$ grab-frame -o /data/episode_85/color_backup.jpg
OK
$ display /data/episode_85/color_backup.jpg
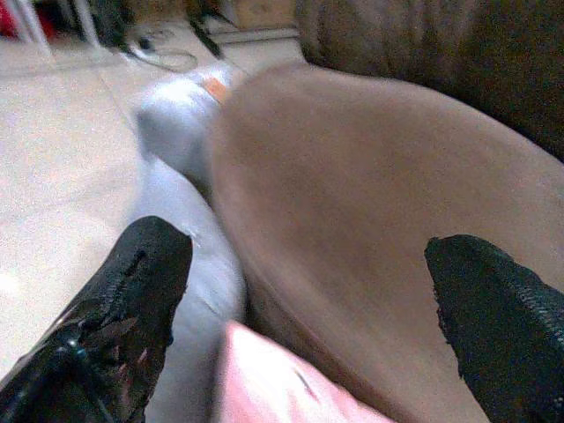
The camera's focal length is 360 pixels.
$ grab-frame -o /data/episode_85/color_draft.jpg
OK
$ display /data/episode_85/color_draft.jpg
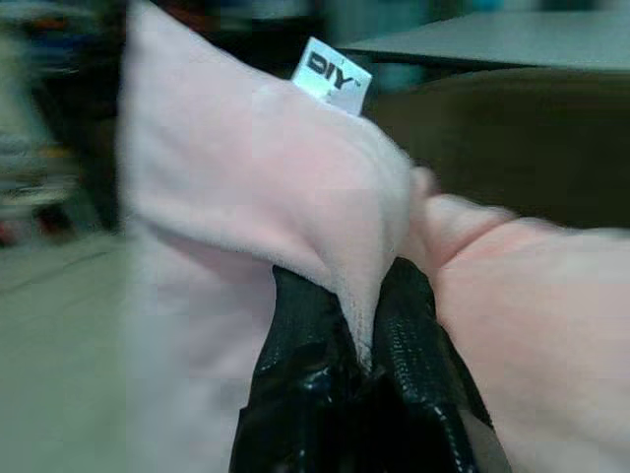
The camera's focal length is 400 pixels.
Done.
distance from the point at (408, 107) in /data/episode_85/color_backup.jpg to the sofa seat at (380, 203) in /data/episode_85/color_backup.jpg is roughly twenty-six centimetres
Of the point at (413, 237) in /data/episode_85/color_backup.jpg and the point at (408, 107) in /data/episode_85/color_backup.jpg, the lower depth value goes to the point at (413, 237) in /data/episode_85/color_backup.jpg.
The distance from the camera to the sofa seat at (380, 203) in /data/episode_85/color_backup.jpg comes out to thirty-nine centimetres.
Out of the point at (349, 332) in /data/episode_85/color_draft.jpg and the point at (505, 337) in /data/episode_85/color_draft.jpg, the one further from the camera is the point at (505, 337) in /data/episode_85/color_draft.jpg.
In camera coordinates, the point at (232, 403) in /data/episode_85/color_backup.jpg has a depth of thirty-one centimetres.
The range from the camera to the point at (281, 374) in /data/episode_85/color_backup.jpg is thirty-three centimetres.
